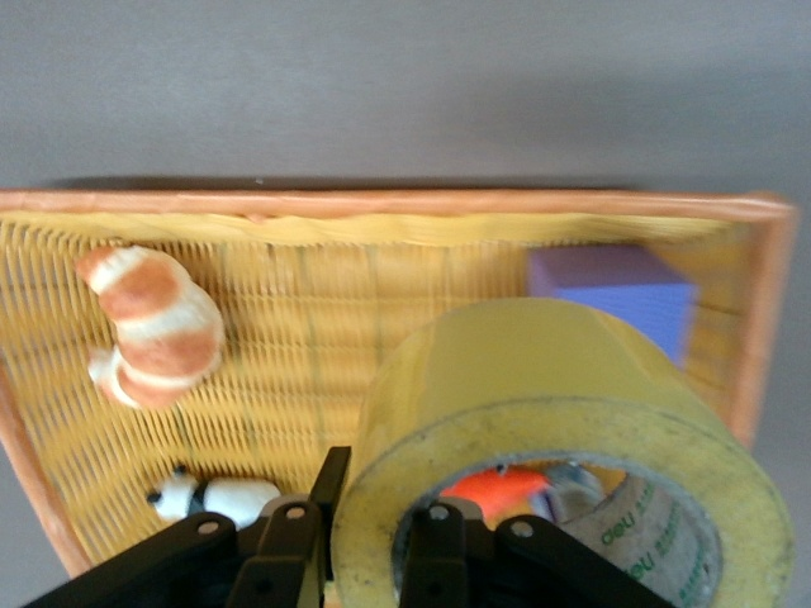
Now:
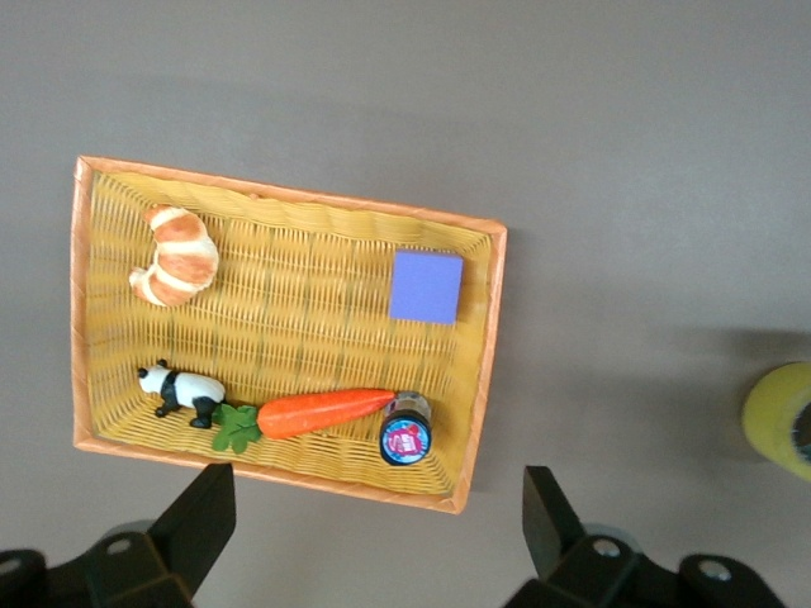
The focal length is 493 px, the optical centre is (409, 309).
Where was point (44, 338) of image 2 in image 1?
[5, 451]
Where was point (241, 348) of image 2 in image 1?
[291, 432]
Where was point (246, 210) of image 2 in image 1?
[248, 231]
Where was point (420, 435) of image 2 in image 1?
hidden
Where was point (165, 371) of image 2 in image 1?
[186, 487]
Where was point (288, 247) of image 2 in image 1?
[333, 274]
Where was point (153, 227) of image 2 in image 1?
[96, 291]
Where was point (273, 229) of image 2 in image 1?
[301, 249]
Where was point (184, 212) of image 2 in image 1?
[140, 254]
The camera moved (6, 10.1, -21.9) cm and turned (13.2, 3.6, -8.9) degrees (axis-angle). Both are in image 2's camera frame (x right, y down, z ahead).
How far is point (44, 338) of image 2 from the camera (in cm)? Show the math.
Same point in image 1: (5, 451)
Lens distortion: small
With the camera's turn undone = (5, 451) rotated by (-13.2, -3.6, 8.9) degrees = (-119, 518)
Parallax in y = 518 - 338 = 180 px
Pixels from centre = 518 - 309 = 209 px
Depth = (focal length * move down - pixels from centre * move ahead) / parallax = (493 * 10.1 - 209 * (-21.9)) / 180 = (4979.3 - (-4577.1)) / 180 = 9556.4 / 180 = 53.1 cm
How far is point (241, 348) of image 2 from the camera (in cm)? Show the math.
Same point in image 1: (291, 432)
Lens distortion: small
With the camera's turn undone = (291, 432) rotated by (-13.2, -3.6, 8.9) degrees = (217, 540)
Parallax in y = 540 - 348 = 192 px
Pixels from centre = 540 - 309 = 231 px
Depth = (focal length * move down - pixels from centre * move ahead) / parallax = (493 * 10.1 - 231 * (-21.9)) / 192 = (4979.3 - (-5058.9)) / 192 = 10038.2 / 192 = 52.3 cm
